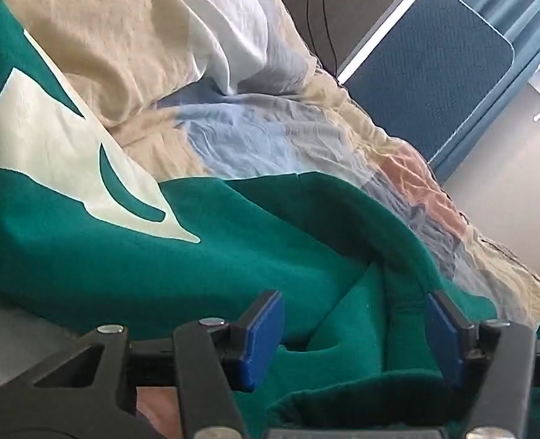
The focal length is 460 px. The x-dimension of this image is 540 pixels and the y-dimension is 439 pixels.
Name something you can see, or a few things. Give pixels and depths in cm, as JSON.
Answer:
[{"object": "patchwork quilt", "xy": [121, 9], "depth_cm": 40.4}, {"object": "bed", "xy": [244, 126], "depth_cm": 58.2}, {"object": "green sweatshirt", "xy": [64, 232], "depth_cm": 23.5}]

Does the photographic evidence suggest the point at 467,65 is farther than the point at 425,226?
Yes

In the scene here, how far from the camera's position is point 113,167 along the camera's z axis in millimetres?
332

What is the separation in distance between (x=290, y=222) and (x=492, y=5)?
2.164 meters

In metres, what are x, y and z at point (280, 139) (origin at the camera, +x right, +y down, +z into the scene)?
(0.014, -0.108, 0.626)

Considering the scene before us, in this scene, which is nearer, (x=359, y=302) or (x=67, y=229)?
(x=67, y=229)

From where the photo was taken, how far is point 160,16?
44.5cm

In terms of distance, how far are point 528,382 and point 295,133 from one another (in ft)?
1.985

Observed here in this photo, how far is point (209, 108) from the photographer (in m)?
0.556

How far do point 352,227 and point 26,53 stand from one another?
310mm

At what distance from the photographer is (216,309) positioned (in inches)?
11.05

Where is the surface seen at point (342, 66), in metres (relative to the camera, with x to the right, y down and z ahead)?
(0.232, -0.510, 1.498)

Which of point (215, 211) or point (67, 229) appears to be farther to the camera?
point (215, 211)

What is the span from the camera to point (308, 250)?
0.396 meters

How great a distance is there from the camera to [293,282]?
0.330 m

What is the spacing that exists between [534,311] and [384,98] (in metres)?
0.941

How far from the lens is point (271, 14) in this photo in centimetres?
64.5

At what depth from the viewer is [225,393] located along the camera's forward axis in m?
0.078
